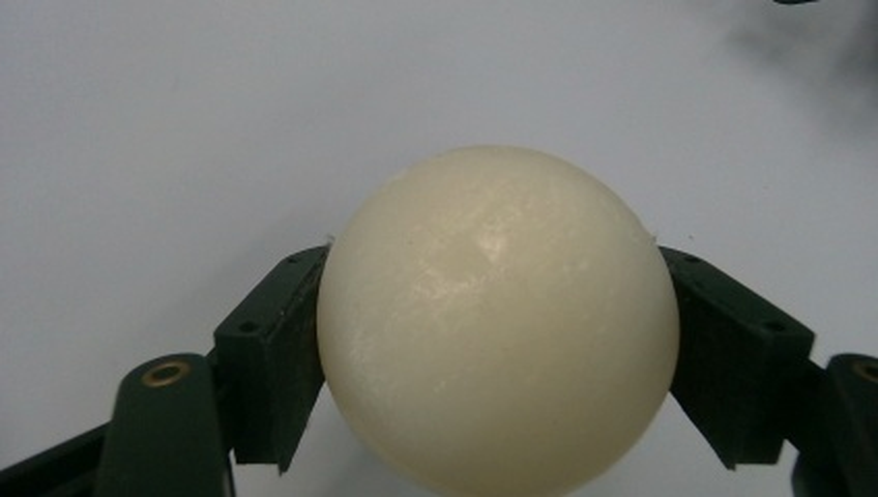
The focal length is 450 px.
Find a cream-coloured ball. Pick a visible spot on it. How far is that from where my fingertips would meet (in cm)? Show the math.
Where the fingertips would meet: pixel (477, 278), depth: about 11.4 cm
Cream-coloured ball: pixel (498, 332), depth: about 6.7 cm
Ahead = object depth - fingertip depth = 6.7 - 11.4 = -4.7 cm
Right of the fingertips: about -0.1 cm
Down from the fingertips: about 0.5 cm
Straight-line distance = sqrt(ahead^2 + right^2 + down^2) = sqrt((-4.7)^2 + (-0.1)^2 + 0.5^2) = 4.7 cm
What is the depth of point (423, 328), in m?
0.069
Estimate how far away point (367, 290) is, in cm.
7.3
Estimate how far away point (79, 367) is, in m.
0.145
